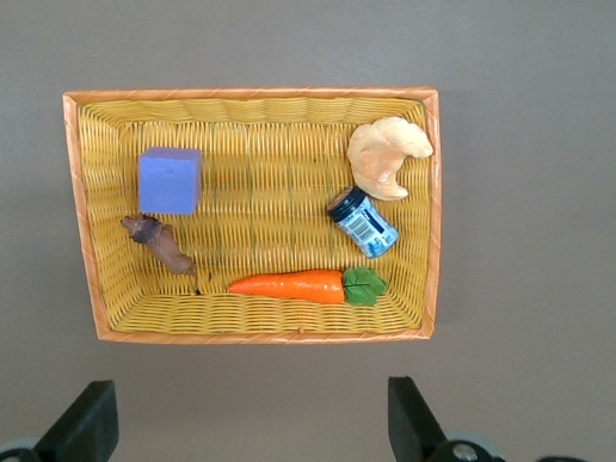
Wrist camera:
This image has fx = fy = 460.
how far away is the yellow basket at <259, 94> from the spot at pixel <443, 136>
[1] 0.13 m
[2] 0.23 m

2

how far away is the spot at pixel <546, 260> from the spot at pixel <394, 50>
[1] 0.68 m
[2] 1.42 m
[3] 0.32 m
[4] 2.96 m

3

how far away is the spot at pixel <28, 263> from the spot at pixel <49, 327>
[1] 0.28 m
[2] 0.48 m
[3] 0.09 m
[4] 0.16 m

3

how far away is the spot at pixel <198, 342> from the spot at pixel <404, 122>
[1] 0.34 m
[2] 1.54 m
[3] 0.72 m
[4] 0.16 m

1

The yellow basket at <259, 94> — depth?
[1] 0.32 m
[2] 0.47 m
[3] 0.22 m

2

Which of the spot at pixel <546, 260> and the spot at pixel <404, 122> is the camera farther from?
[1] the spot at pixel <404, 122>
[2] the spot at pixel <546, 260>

2

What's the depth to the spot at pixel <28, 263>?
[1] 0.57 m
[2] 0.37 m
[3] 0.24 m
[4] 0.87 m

1

